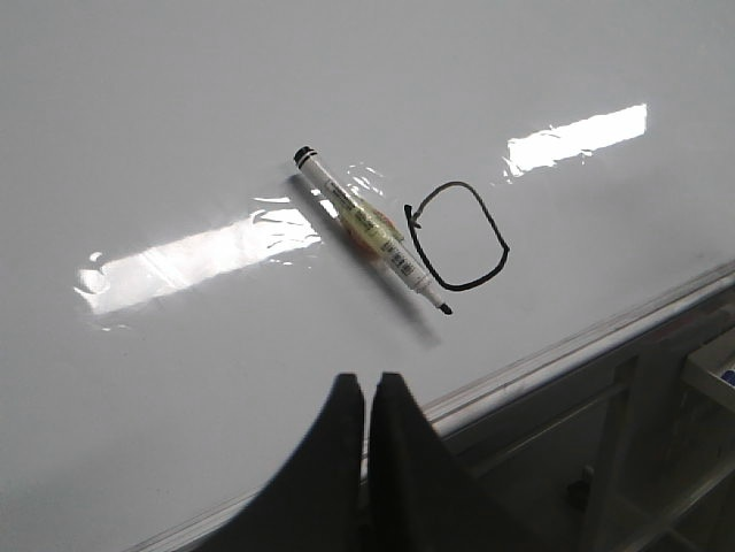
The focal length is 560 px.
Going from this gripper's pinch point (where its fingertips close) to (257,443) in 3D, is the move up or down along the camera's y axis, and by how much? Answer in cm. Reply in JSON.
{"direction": "down", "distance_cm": 6.0}

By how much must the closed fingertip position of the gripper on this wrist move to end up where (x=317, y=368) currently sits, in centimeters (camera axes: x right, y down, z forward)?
(-2.7, 3.0, 19.4)

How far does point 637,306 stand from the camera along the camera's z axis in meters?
0.423

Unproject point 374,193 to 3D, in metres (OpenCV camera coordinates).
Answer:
(0.005, -0.040, 0.383)

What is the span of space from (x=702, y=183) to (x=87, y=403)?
1.721 feet

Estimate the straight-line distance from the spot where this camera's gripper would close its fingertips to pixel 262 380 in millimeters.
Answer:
191

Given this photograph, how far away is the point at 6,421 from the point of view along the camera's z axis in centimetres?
24.7

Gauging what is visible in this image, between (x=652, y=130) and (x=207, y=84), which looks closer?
(x=207, y=84)

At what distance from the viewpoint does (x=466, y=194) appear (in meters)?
0.415

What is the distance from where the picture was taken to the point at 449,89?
45.1cm

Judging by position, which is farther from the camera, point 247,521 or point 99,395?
point 99,395

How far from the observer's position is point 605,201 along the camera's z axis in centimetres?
46.9

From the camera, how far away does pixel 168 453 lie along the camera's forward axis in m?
0.265

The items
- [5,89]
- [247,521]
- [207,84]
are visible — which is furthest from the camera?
[207,84]

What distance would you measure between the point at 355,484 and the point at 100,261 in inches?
10.00

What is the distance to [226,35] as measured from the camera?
15.06 inches

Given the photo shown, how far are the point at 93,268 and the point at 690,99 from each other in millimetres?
562

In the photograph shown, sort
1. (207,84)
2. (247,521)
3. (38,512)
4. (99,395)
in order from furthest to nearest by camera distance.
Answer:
(207,84), (99,395), (38,512), (247,521)

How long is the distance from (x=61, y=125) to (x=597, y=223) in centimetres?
38.0

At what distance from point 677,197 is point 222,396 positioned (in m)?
0.426

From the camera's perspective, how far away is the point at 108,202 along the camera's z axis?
30.2 centimetres

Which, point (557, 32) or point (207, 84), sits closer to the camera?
point (207, 84)

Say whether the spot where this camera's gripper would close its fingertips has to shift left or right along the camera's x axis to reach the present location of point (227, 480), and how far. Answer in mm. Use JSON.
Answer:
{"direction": "left", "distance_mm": 65}

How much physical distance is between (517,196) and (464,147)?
0.055m

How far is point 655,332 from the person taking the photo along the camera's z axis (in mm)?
420

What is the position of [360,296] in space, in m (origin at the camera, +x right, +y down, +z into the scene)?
(-0.005, 0.026, 0.344)

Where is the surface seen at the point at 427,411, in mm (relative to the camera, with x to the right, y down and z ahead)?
(34, 89, 320)
